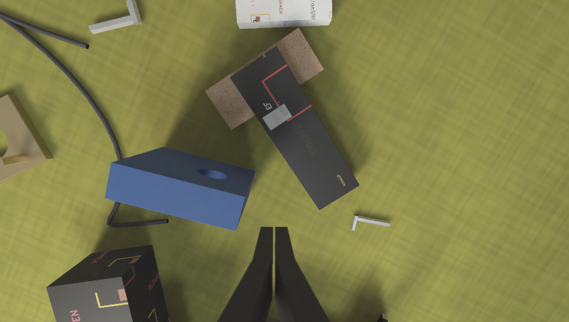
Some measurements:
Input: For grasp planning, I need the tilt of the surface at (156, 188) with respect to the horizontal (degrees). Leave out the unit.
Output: 0
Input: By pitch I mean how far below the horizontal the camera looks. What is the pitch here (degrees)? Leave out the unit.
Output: 81
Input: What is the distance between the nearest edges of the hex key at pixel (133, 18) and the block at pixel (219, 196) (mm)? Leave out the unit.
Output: 107
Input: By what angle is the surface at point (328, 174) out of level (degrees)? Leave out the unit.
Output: 9
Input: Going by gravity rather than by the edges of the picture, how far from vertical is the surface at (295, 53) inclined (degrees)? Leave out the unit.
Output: 90
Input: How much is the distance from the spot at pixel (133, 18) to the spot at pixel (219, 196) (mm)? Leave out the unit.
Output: 176
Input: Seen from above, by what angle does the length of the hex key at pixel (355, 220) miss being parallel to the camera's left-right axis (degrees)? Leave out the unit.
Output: 11
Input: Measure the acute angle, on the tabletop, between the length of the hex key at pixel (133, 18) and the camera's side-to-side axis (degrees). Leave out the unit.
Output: 13
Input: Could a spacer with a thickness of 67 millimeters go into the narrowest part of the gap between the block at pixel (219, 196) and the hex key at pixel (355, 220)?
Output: yes
